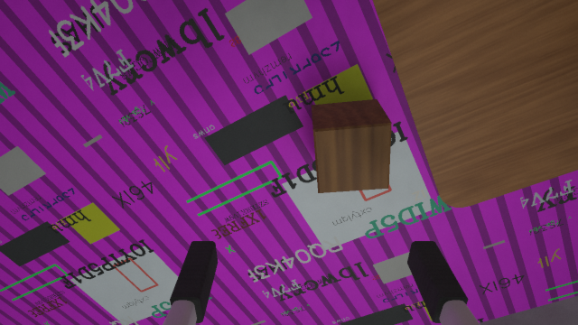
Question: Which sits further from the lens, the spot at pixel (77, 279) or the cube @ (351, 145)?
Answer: The spot at pixel (77, 279), by depth.

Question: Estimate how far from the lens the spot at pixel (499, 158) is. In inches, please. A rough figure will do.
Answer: About 7 inches from the camera.

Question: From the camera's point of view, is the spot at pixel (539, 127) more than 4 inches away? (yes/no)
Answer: yes

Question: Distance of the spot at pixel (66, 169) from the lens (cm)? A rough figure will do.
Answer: About 20 centimeters.

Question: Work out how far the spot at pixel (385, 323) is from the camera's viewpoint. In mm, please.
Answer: The camera is 260 millimeters from the spot at pixel (385, 323).

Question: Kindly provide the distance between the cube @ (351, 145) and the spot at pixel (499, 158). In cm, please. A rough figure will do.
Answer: About 10 centimeters.

